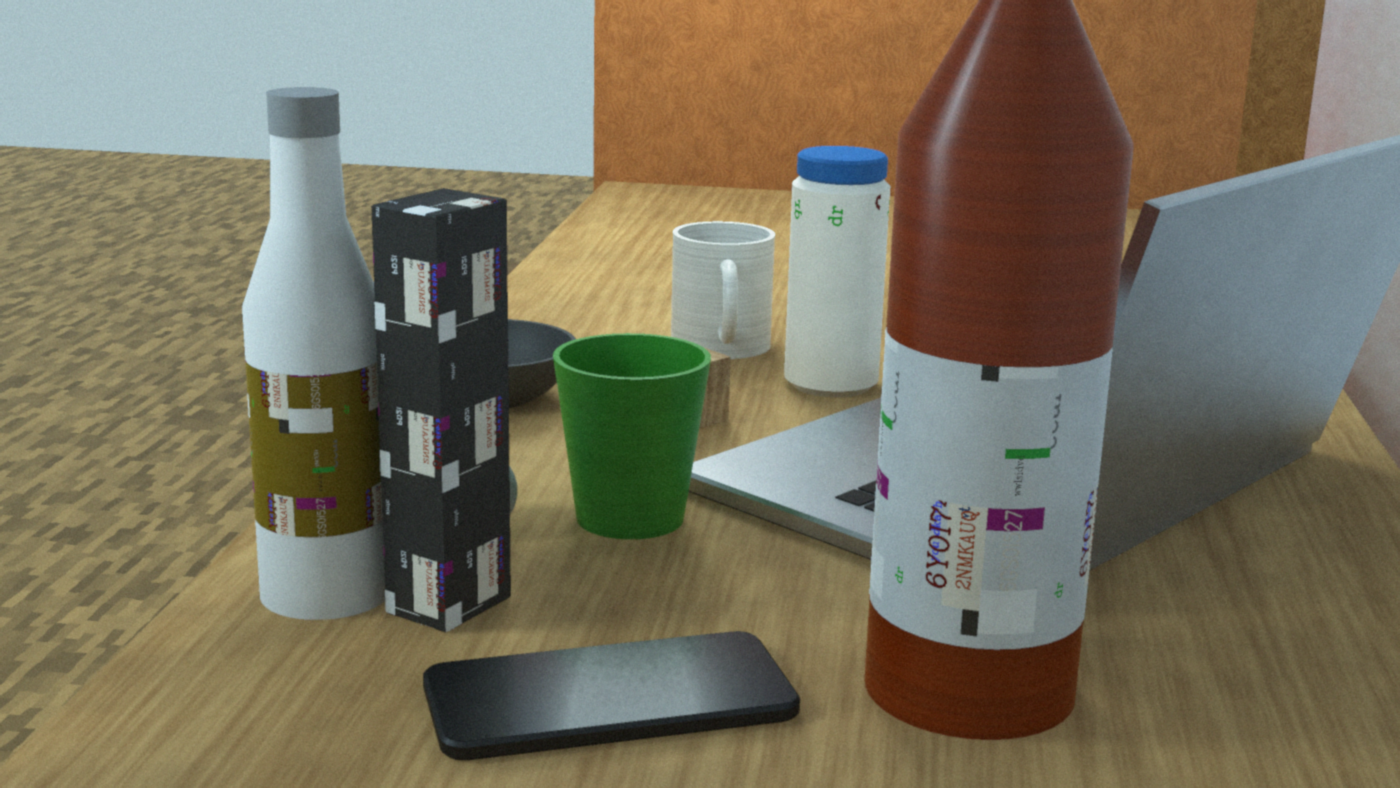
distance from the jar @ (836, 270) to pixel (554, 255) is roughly 43.1 centimeters
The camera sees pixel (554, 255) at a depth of 142.6 centimeters.
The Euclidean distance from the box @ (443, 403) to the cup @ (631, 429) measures 13.4 centimeters.
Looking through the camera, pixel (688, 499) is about 91.0 centimeters away.
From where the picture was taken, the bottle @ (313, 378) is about 72.5 centimeters away.
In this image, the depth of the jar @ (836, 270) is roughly 105.0 centimeters.
